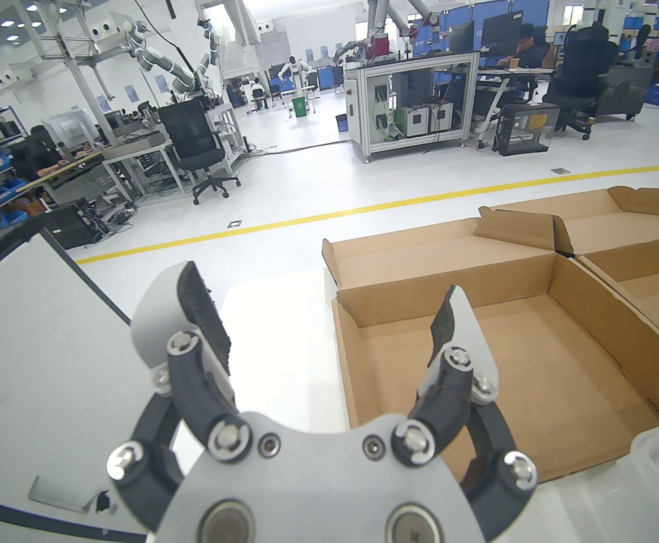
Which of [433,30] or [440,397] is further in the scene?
[433,30]

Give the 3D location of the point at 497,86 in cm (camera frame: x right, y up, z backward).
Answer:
(185.9, 198.0, -242.0)

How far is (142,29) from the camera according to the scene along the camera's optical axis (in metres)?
2.717

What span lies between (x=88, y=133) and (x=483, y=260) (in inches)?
187.66

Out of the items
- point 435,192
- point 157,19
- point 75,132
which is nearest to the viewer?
point 435,192

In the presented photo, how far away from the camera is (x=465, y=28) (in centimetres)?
230.8

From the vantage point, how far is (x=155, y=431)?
67 mm

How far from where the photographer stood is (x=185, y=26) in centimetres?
372.2

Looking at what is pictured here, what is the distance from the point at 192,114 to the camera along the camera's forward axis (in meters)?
2.808

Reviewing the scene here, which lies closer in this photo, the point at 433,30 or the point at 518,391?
the point at 518,391

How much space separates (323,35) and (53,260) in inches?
263.23

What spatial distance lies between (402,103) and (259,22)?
4469 millimetres

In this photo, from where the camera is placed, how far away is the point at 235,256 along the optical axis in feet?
6.293

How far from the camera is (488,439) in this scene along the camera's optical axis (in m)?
0.067

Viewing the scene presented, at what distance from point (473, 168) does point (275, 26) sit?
18.009 ft

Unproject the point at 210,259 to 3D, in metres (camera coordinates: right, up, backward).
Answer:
(-0.882, 0.118, -1.961)

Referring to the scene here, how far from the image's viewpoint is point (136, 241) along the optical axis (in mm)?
2485

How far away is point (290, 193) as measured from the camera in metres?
2.655

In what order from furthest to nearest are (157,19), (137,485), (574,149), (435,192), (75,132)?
(157,19) > (75,132) > (574,149) > (435,192) > (137,485)

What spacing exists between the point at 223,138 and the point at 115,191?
5.956 feet

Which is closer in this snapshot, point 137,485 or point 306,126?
point 137,485

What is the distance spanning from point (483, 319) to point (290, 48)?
6.919 metres

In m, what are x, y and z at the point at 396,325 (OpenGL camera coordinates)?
(0.110, -0.074, -0.356)
